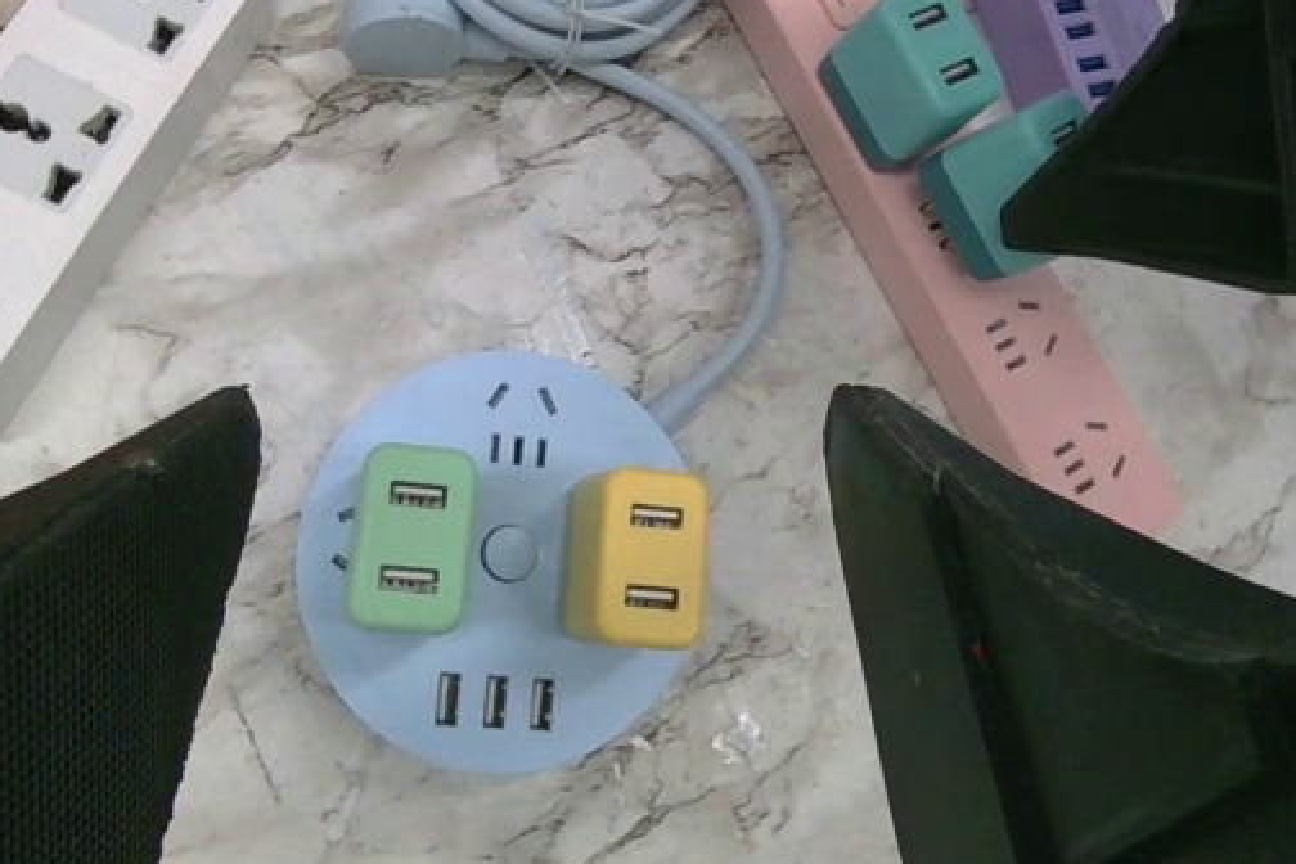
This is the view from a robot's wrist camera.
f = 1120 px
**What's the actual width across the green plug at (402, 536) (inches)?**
1.0 in

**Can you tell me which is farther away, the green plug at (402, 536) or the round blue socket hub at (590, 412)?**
The round blue socket hub

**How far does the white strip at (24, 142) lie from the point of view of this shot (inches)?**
11.3 in

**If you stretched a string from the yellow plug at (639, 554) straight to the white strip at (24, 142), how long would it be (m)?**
0.189 m

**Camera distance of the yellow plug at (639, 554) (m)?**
0.252 m

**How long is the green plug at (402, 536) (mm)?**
39 mm

